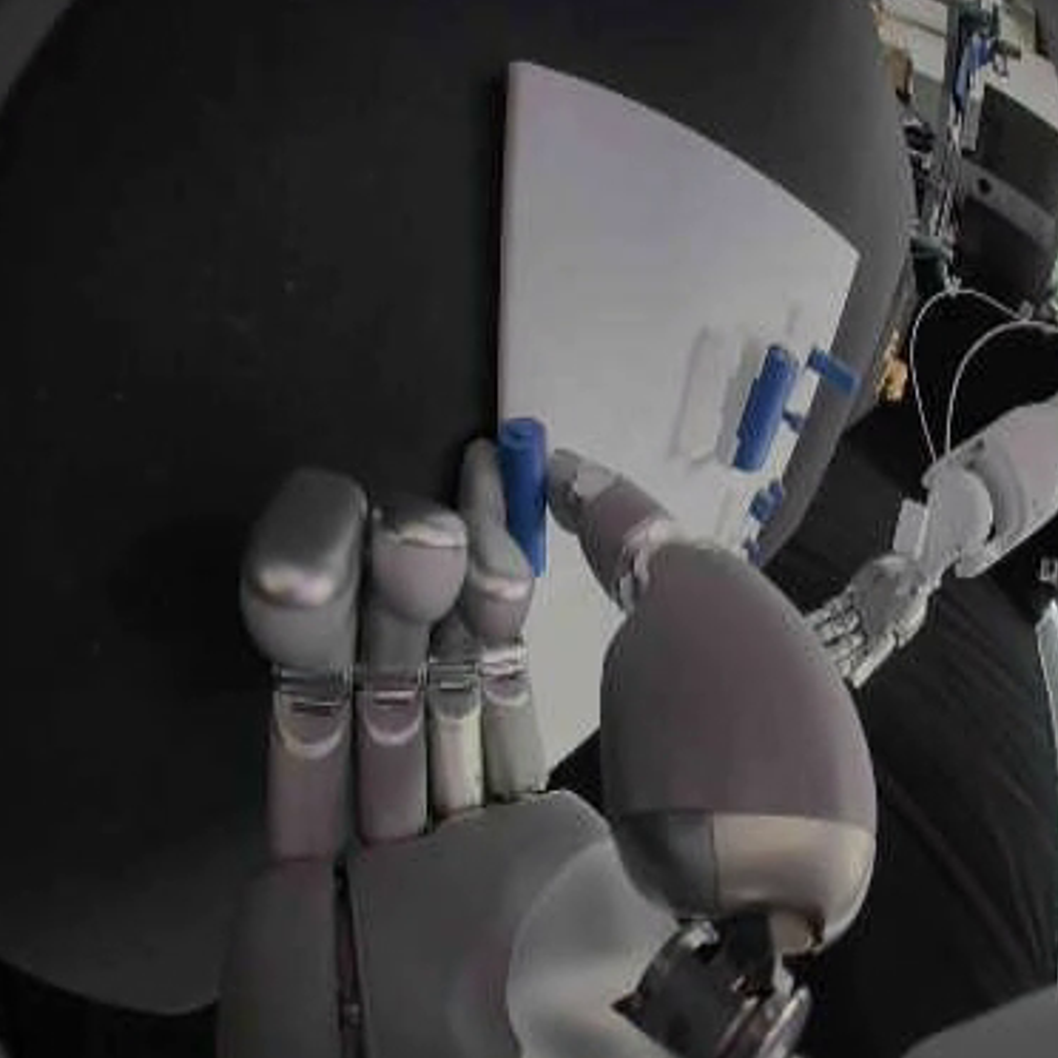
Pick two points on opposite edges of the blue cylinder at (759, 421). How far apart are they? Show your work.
Real size ≈ 6.4 cm
Edge pixels: (743, 471), (784, 350)
Size in pixels = √((784 − 743)² + (471 − 350)²) = 128 px
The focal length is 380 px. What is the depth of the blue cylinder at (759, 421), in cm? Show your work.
Depth = focal length × real size / size in pixels = 380 × 6.4 / 128 = 19.0 cm
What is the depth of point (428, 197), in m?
0.08
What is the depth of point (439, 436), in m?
0.12
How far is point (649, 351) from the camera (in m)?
0.15
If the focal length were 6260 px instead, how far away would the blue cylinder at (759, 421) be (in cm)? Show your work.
Depth = focal length × real size / size in pixels = 6260 × 6.4 / 128 = 313.0 cm
